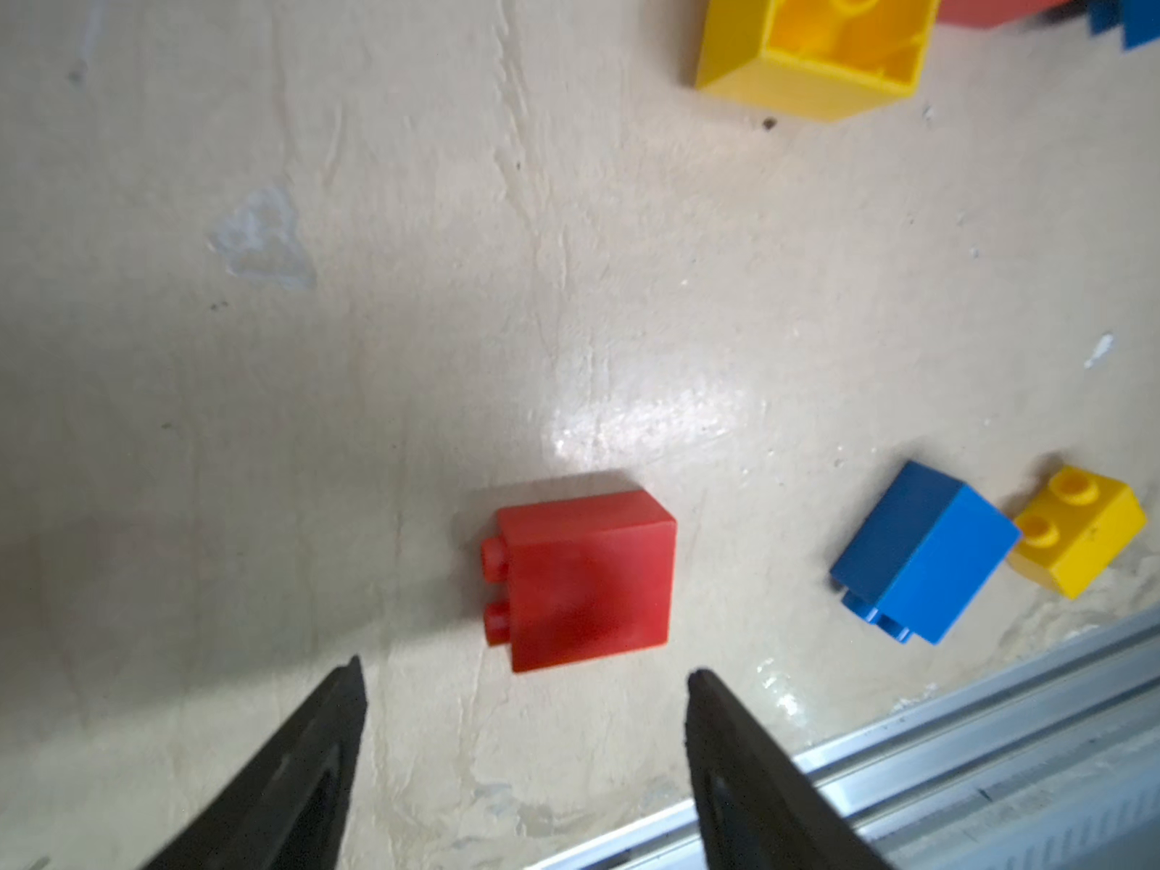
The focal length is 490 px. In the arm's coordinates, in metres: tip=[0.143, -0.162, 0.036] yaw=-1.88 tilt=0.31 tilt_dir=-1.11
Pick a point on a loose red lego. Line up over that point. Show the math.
Loose red lego: pixel (581, 581)
Spot straight below the gripper: (504, 643)
Gap right in the image ≈ 0.017 m
Gap up in the image ≈ 0.013 m
Image right, in the arm's axes = (cos(yaw), sin(yaw)) = (cos(-1.88), sin(-1.88)) = (-0.304, -0.953)
Image up, in the arm's axes = (-sin(yaw), cos(yaw)) = (0.953, -0.304)
Move = gap right × image right + gap up × image up = 0.017 × (-0.304, -0.953) + 0.013 × (0.953, -0.304) = (0.007, -0.020) m
Target = tip + move = (0.143, -0.162) + (0.007, -0.020) = (0.150, -0.182) m
Distance to move = √(0.007² + (-0.020)²) = 0.021 m
Lined up before the move (within 0.02 m)? 0.021 ≥ 0.02, so no
